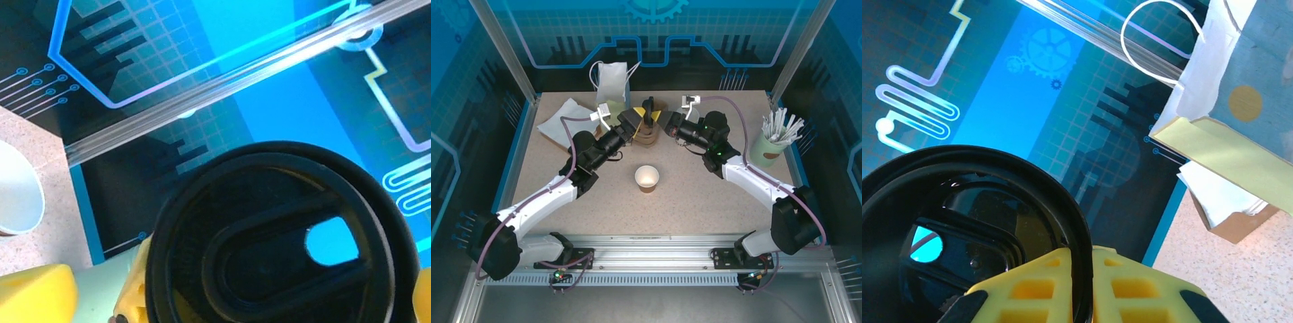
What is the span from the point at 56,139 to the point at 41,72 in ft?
0.693

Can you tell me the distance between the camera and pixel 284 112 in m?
0.796

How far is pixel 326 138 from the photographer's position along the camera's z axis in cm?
75.5

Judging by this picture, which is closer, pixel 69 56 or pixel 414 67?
pixel 69 56

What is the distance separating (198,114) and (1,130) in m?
0.401

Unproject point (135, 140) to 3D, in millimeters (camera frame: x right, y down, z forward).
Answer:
(-195, -52, 869)

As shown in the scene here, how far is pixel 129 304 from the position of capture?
0.436 feet

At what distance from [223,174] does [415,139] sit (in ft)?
2.392

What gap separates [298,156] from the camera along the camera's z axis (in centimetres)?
11.1

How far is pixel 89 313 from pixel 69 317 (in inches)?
20.56

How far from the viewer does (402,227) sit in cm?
9.5

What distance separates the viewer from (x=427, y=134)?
70.2 cm

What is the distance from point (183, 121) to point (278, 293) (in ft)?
2.528

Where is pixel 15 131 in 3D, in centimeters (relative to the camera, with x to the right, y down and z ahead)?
(-37.3, -5.7, 67.5)

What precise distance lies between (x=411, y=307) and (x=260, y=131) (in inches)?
28.31

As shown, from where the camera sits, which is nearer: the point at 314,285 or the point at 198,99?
the point at 314,285

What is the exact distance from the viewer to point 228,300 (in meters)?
0.101

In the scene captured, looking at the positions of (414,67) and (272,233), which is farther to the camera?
(414,67)

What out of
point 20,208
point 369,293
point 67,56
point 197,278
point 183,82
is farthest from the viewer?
point 183,82

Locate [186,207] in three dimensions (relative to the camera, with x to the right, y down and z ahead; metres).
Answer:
(-0.009, 0.014, 0.113)

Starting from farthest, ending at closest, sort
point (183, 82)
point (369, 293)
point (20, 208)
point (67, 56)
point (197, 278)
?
point (183, 82) → point (67, 56) → point (20, 208) → point (197, 278) → point (369, 293)

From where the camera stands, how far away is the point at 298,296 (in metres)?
0.094

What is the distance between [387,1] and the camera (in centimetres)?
77.7
